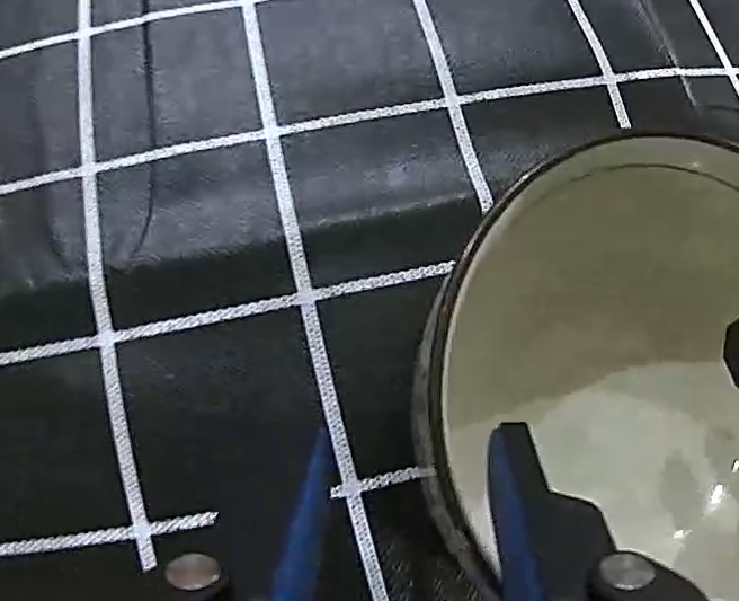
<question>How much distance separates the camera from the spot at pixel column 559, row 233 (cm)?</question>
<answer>Approx. 13.3 cm.</answer>
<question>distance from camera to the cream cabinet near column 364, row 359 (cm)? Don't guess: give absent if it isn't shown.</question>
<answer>absent</answer>
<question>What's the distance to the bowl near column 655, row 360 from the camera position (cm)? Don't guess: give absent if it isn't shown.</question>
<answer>Approx. 15.0 cm.</answer>
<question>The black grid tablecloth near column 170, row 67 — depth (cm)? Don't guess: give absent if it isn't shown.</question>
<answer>Approx. 17.4 cm.</answer>
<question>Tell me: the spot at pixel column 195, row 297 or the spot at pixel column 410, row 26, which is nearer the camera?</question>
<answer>The spot at pixel column 195, row 297.</answer>
